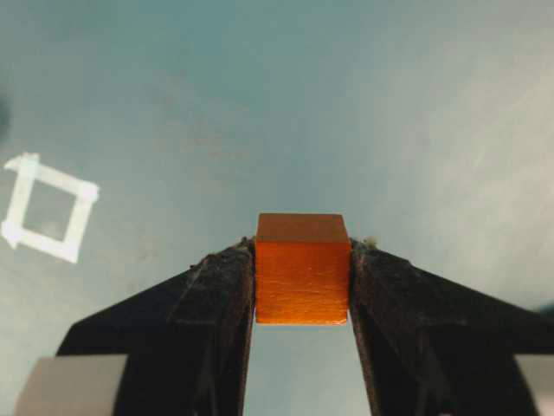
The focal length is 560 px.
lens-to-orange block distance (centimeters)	13.6
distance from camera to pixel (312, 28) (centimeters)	38.0
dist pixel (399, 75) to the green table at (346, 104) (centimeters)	4.1
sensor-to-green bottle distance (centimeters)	green bottle not found
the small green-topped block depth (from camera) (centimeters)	not in the image
